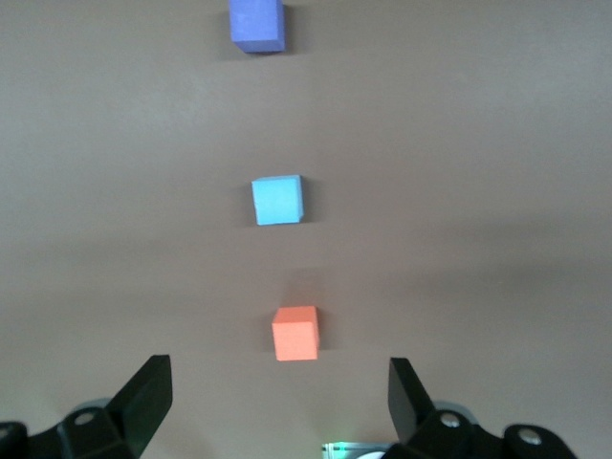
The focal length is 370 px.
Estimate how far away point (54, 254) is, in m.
0.620
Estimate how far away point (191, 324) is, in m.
0.633
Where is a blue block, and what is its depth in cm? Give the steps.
Position in the image: (255, 19)
Edge pixels: (230, 26), (283, 26)
Apparent span = 283 - 230 = 53 px
True span ≈ 6.6 cm
Distance from the camera = focal length * true span / apparent span = 370 * 6.6 / 53 = 46.1 cm
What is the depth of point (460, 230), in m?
0.559
